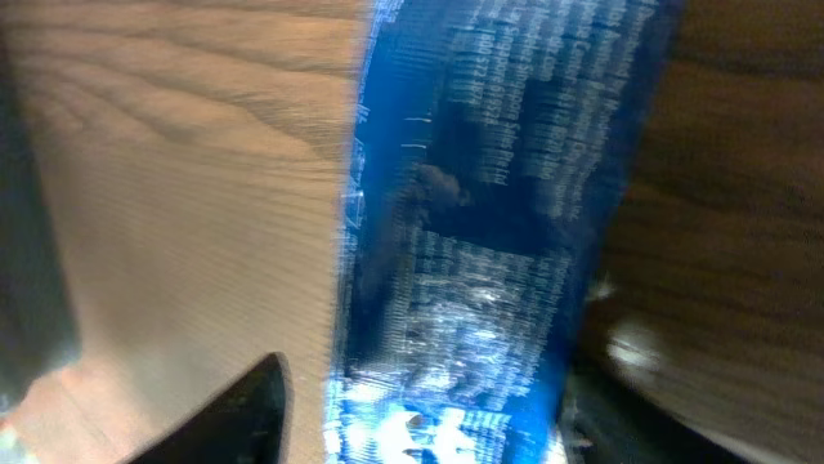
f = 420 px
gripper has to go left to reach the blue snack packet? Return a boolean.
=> false
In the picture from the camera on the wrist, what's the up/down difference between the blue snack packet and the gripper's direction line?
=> up by 6 cm
